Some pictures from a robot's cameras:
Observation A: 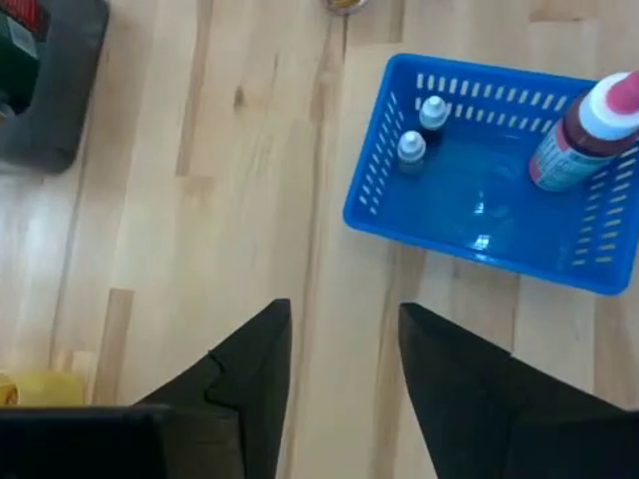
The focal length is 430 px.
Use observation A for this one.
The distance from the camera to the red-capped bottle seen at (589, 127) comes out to 0.208 meters.
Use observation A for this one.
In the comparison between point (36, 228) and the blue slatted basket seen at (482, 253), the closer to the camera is the blue slatted basket seen at (482, 253).
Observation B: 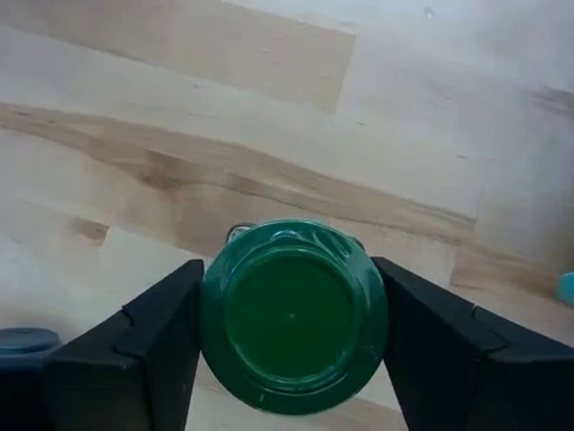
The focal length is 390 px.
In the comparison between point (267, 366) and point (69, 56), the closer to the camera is point (267, 366).
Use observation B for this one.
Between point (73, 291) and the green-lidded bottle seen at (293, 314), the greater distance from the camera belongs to point (73, 291).
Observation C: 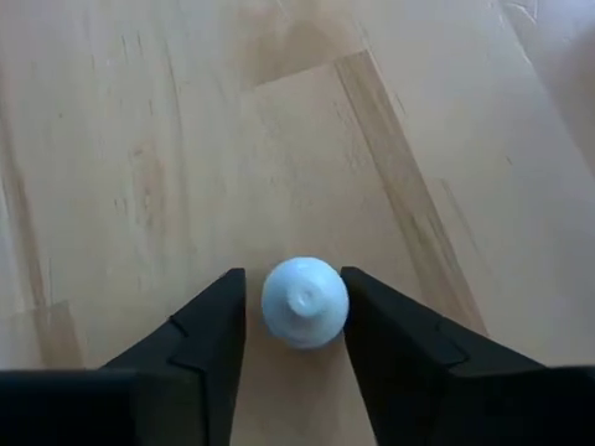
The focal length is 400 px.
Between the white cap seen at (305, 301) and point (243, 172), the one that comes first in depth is the white cap seen at (305, 301).
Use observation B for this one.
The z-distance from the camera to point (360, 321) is 0.089 meters.
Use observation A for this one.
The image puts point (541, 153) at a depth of 0.264 meters.
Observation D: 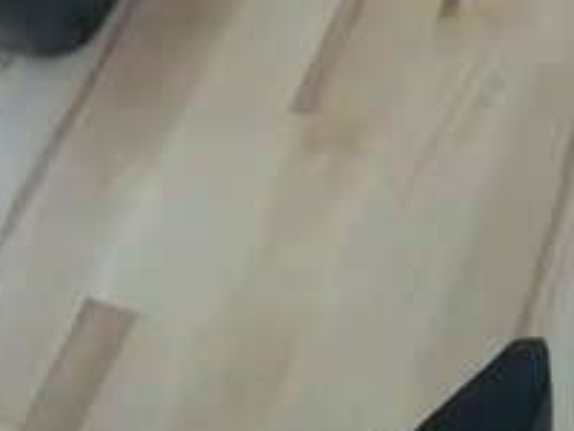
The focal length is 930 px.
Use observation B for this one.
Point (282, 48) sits 0.203 meters from the camera.
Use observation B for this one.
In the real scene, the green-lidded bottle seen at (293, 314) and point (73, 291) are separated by 0.153 meters, point to point.
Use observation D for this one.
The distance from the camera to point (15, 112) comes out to 0.437 meters.
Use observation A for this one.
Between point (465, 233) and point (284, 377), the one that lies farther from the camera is point (465, 233).
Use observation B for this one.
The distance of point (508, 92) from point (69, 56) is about 0.230 meters.
